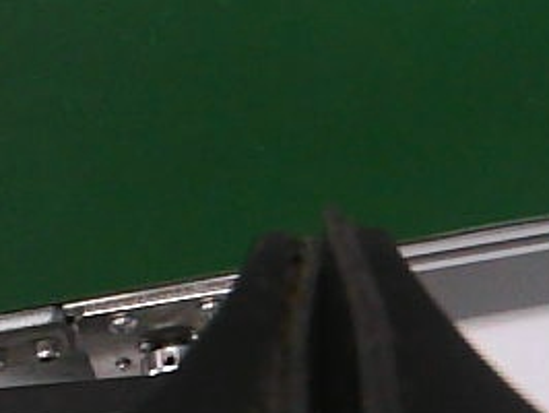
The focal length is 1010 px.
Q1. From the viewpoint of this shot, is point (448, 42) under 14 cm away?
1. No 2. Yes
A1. 1

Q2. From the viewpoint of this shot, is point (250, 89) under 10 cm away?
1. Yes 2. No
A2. 2

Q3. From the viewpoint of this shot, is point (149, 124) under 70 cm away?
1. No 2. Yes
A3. 2

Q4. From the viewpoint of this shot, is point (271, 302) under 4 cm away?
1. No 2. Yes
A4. 1

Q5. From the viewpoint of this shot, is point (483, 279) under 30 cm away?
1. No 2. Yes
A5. 1

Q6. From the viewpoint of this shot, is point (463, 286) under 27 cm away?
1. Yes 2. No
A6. 2

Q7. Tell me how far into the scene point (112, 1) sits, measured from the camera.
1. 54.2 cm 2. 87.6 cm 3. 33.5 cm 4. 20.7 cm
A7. 3

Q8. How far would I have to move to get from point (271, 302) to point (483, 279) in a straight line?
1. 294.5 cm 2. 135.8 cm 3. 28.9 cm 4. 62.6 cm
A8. 3

